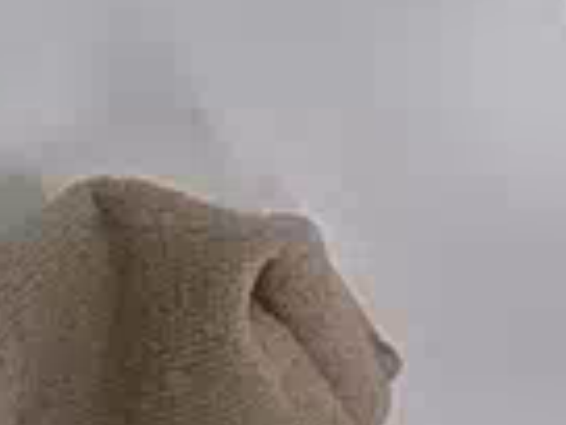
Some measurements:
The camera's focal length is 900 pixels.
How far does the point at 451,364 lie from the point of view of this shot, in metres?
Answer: About 0.453 metres
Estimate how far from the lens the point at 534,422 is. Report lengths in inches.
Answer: About 20.2 inches
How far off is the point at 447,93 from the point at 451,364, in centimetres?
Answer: About 13.4 centimetres
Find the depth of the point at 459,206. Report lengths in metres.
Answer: About 0.449 metres
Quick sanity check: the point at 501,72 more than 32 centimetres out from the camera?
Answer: Yep
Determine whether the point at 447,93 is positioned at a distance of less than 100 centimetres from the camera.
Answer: Yep
